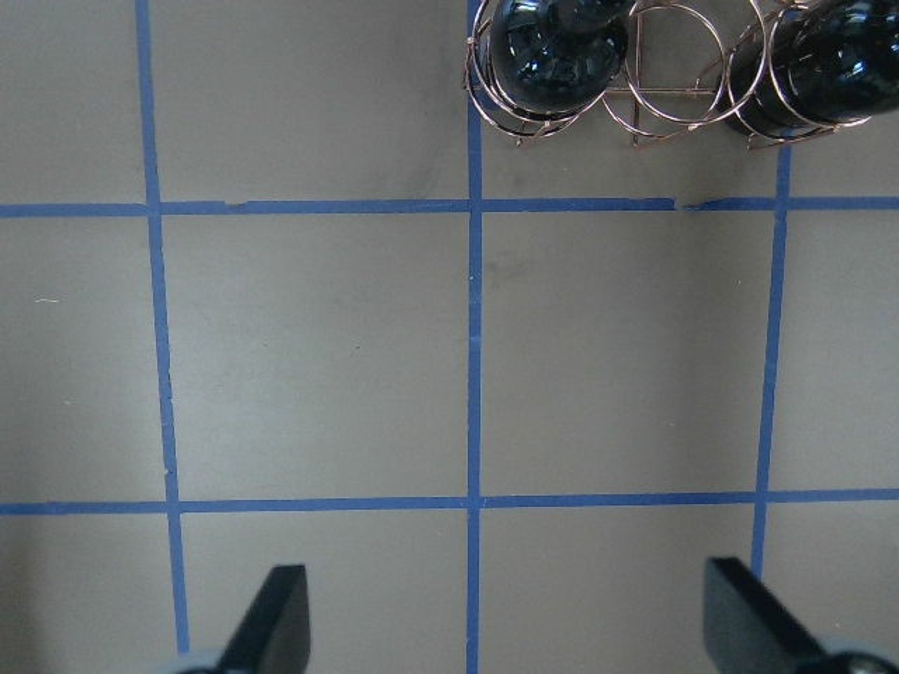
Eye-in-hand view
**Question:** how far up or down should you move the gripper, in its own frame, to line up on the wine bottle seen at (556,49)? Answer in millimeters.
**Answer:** up 180 millimeters

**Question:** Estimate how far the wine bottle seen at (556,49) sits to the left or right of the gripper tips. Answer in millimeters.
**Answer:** right 37 millimeters

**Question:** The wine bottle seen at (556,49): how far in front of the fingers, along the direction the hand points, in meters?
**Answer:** 0.164 meters

